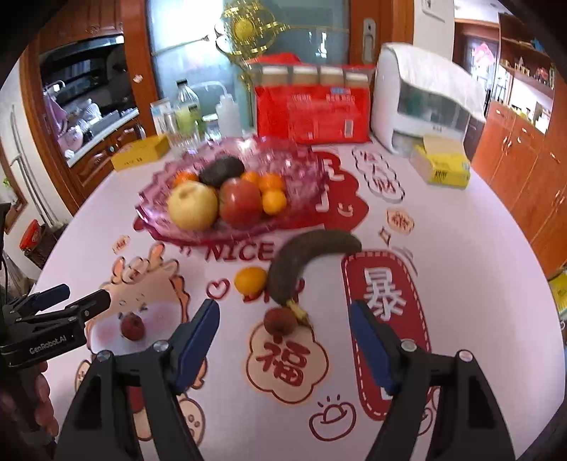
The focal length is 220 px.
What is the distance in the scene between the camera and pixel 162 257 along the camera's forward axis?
10.87 inches

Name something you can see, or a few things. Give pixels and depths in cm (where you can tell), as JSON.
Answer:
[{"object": "red lychee", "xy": [132, 327], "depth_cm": 18.6}, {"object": "pink glass fruit bowl", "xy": [305, 166]}, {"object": "yellow tissue box", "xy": [442, 166], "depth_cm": 35.2}, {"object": "red apple", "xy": [241, 202], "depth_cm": 26.1}, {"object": "white appliance", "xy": [425, 102], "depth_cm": 34.2}, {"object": "blackened banana", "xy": [305, 258], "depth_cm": 24.9}]

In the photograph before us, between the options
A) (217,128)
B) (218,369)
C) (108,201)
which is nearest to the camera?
(218,369)

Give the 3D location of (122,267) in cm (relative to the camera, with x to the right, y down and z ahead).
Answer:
(-24.9, 3.6, 26.4)

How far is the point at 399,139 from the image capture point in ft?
1.395

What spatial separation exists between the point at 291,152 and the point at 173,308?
0.296m

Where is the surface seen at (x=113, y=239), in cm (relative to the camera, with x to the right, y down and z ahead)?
(-31.1, -0.8, 30.4)

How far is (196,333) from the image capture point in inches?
3.27

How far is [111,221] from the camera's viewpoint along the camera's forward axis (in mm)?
338

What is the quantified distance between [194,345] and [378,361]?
0.075 metres

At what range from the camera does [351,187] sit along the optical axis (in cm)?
37.0

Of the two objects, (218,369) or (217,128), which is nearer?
(218,369)

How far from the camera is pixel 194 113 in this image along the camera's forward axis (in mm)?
476

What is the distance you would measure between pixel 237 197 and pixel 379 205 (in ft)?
0.754

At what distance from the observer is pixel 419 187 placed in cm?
37.6

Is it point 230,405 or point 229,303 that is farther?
point 229,303

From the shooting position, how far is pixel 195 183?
0.267 m

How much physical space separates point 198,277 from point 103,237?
0.827 feet
